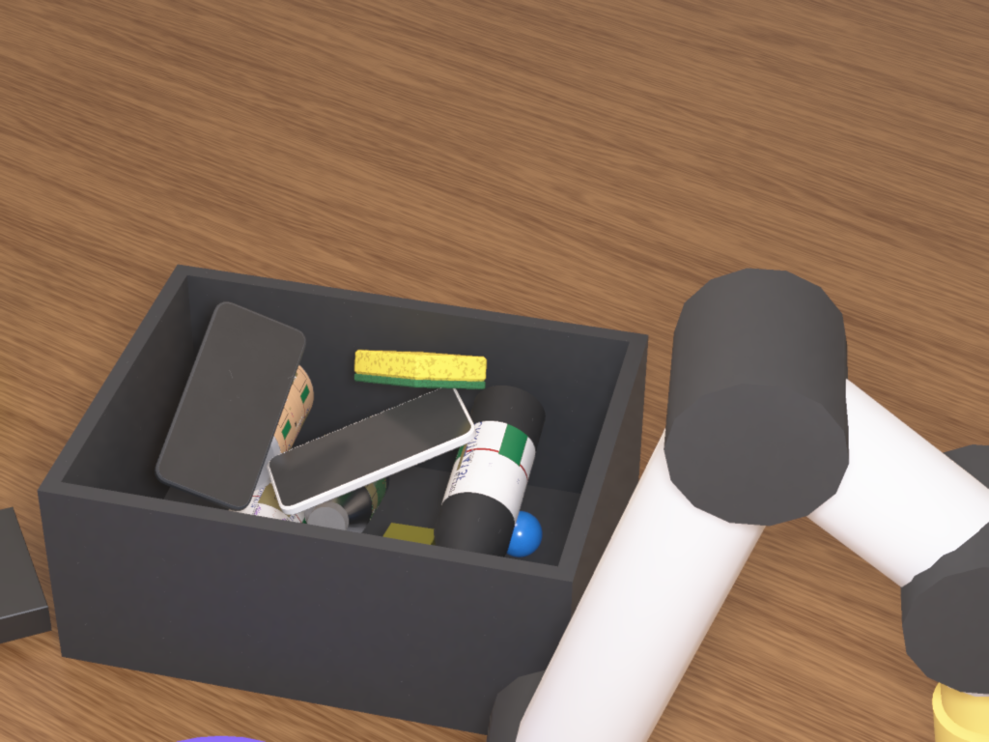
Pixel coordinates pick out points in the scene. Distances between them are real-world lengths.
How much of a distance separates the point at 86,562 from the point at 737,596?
0.52 m

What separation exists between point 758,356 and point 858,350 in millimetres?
847

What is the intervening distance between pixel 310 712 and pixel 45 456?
390 mm

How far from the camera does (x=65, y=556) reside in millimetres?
1657

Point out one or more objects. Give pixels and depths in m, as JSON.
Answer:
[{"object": "ball", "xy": [525, 535], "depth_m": 1.796}, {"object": "sponge", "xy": [420, 369], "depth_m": 1.705}]

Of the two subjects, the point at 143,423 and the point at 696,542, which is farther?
the point at 143,423

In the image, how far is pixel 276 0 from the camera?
2.58 metres

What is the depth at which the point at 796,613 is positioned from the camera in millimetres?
1775

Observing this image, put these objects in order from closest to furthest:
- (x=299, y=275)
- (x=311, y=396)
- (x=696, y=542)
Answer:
(x=696, y=542), (x=311, y=396), (x=299, y=275)

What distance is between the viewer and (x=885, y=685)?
1.71 metres

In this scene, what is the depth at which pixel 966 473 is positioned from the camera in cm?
131.0

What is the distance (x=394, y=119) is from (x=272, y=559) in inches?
34.15

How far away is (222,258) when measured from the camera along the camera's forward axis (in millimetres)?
2161

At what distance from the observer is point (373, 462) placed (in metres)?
1.70

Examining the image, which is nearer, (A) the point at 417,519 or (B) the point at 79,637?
(B) the point at 79,637

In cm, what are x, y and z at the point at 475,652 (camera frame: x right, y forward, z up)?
(-1.4, 161.6, -20.5)

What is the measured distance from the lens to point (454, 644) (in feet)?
5.30

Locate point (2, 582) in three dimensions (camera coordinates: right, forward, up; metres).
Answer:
(-0.389, 1.753, -0.167)
